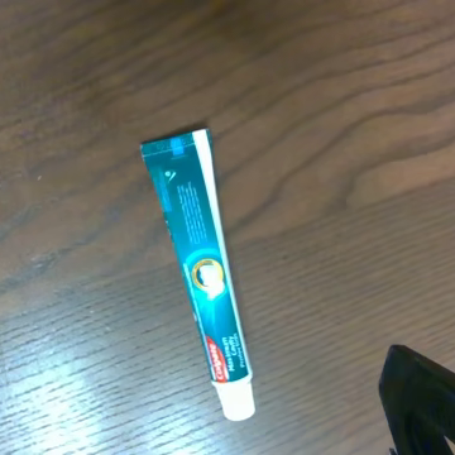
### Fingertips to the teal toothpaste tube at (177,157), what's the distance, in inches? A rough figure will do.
about 5 inches

